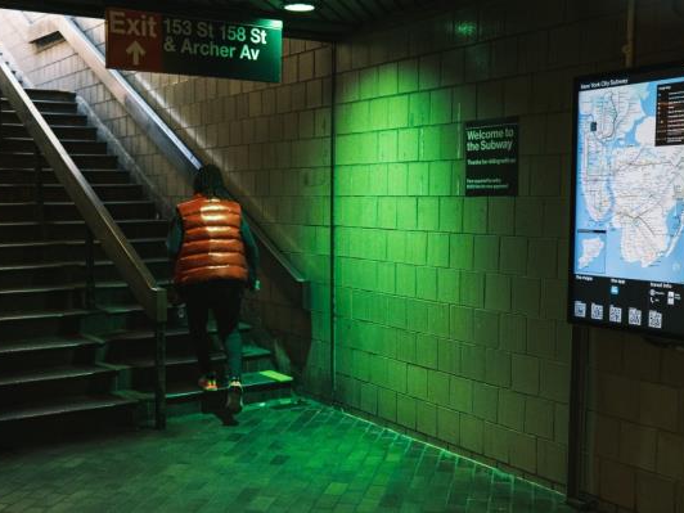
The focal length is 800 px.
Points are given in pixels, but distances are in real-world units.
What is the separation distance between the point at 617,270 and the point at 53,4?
4.01 meters

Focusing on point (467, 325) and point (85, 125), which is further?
point (85, 125)

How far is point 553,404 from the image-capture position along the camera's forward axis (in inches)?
188

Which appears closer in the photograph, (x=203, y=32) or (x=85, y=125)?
(x=203, y=32)

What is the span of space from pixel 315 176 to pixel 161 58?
6.11 ft

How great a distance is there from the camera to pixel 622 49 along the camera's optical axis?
4150 mm

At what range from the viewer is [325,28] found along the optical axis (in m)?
6.19

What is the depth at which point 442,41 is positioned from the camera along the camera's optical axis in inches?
214

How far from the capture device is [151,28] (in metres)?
5.23

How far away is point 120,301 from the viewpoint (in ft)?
23.6

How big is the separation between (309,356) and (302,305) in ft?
1.57

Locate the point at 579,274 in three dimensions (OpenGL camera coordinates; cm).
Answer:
(122, -9, -413)

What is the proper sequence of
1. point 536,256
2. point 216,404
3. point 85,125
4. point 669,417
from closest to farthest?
point 669,417
point 536,256
point 216,404
point 85,125

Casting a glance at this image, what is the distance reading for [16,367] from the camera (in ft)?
19.7

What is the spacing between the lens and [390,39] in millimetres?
5899

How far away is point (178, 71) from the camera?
5.33 m

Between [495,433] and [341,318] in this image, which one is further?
[341,318]

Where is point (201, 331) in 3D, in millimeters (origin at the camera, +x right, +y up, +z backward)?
(-1073, -569, -6070)

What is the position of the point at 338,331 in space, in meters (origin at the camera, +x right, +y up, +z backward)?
(-0.03, -0.62, -6.63)

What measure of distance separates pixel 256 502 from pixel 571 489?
5.83 ft

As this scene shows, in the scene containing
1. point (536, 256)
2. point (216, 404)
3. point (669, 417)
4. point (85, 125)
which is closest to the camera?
point (669, 417)

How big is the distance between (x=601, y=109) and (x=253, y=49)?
2624 mm

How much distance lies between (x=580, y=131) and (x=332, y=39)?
281cm
